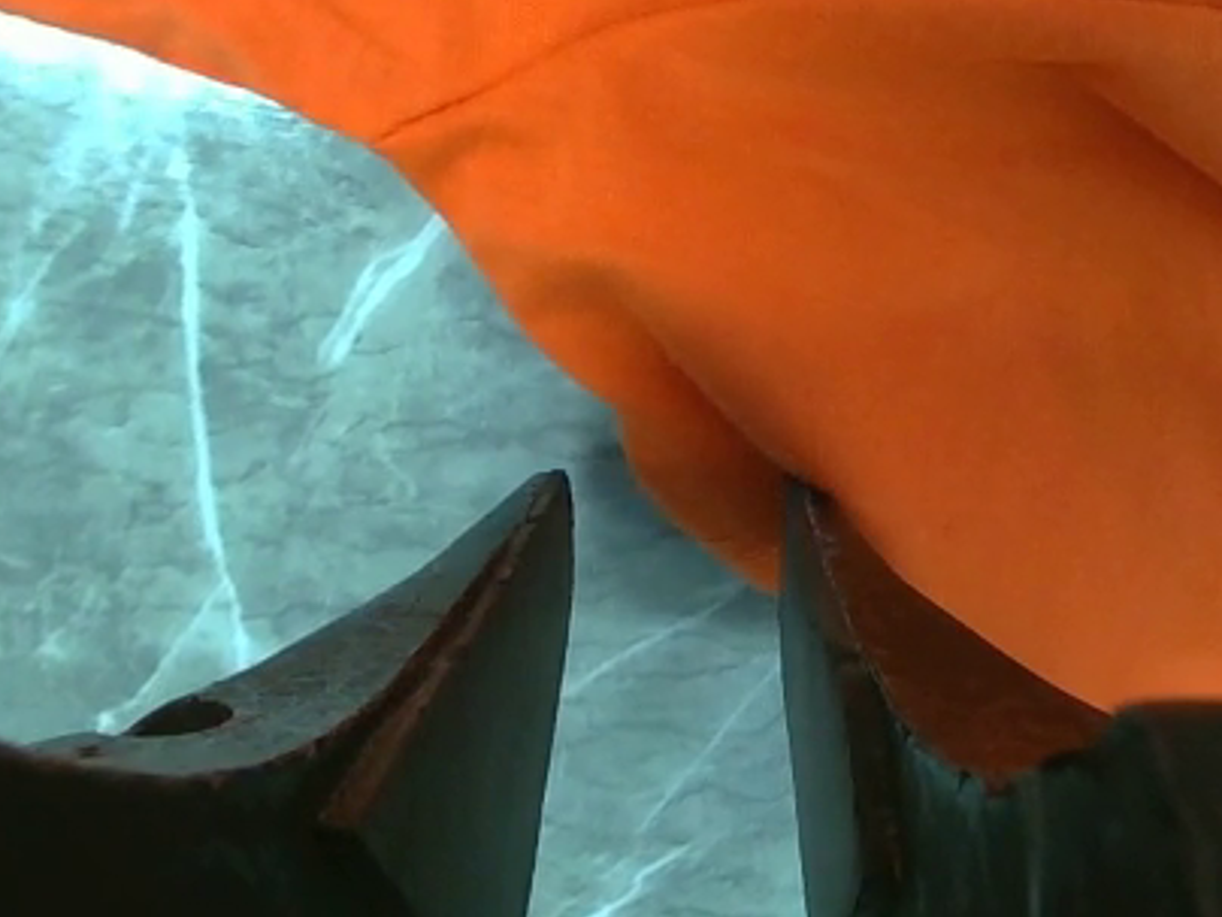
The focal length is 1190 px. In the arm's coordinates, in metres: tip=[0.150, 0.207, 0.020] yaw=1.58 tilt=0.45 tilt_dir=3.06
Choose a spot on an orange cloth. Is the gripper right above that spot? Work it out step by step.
Orange cloth: pixel (1048, 95)
Spot straight below the gripper: (671, 469)
Offset right in the image ≈ 0.046 m
Offset up in the image ≈ 0.049 m
Image right, in the arm's axes = (cos(yaw), sin(yaw)) = (cos(1.58), sin(1.58)) = (-0.009, 1.000)
Image up, in the arm's axes = (-sin(yaw), cos(yaw)) = (-1.000, -0.009)
Move = offset right × image right + offset up × image up = 0.046 × (-0.009, 1.000) + 0.049 × (-1.000, -0.009) = (-0.049, 0.046) m
New position = tip + move = (0.150, 0.207) + (-0.049, 0.046) = (0.101, 0.253) m
Length of the move = √((-0.049)² + 0.046²) = 0.067 m
Lined up (within 0.02 m)? 0.067 ≥ 0.02, so no
